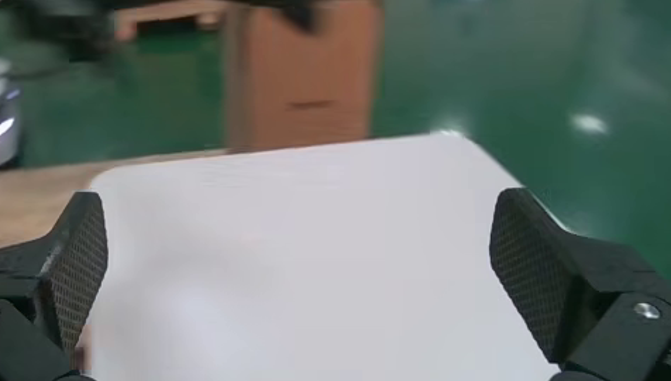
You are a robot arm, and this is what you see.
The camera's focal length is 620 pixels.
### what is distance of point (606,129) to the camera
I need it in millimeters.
2493

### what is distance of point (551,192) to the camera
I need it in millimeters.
2145

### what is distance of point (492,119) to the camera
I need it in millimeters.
2549

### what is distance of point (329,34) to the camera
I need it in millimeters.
1256

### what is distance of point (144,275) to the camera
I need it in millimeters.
680

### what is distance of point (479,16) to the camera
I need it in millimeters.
3492

